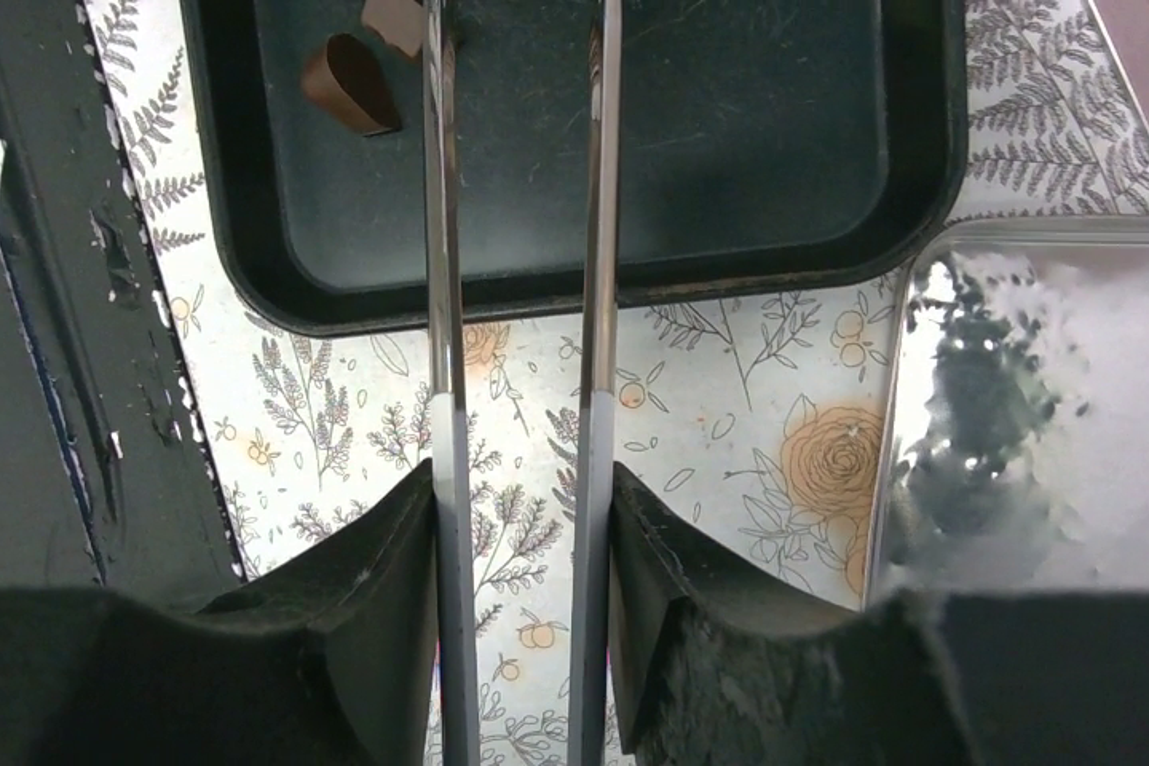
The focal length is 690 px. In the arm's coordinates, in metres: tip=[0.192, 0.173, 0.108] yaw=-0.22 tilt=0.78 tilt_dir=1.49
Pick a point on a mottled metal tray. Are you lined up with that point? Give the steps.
Mottled metal tray: at (1039, 455)
Going straight down, the gripper lands at: (567, 410)
Gap right in the picture ≈ 0.159 m
Gap up in the picture ≈ -0.014 m
Picture right, in the arm's axes = (cos(yaw), sin(yaw)) = (cos(-0.22), sin(-0.22)) = (0.976, -0.218)
Picture up, in the arm's axes = (-sin(yaw), cos(yaw)) = (0.218, 0.976)
Move = gap right × picture right + gap up × picture up = 0.159 × (0.976, -0.218) + (-0.014) × (0.218, 0.976) = (0.152, -0.048) m
New position = tip + move = (0.192, 0.173) + (0.152, -0.048) = (0.344, 0.125) m
Length of the move = √(0.152² + (-0.048)²) = 0.159 m
Lined up (within 0.02 m)? 0.159 ≥ 0.02, so no
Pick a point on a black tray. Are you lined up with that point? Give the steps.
Black tray: at (795, 99)
Going straight down, the gripper lands at: (567, 410)
Gap right in the picture ≈ 0.076 m
Gap up in the picture ≈ 0.105 m
Picture right, in the arm's axes = (cos(yaw), sin(yaw)) = (cos(-0.22), sin(-0.22)) = (0.976, -0.218)
Picture up, in the arm's axes = (-sin(yaw), cos(yaw)) = (0.218, 0.976)
Move = gap right × picture right + gap up × picture up = 0.076 × (0.976, -0.218) + 0.105 × (0.218, 0.976) = (0.097, 0.086) m
New position = tip + move = (0.192, 0.173) + (0.097, 0.086) = (0.289, 0.259) m
Length of the move = √(0.097² + 0.086²) = 0.130 m
Lined up (within 0.02 m)? 0.130 ≥ 0.02, so no
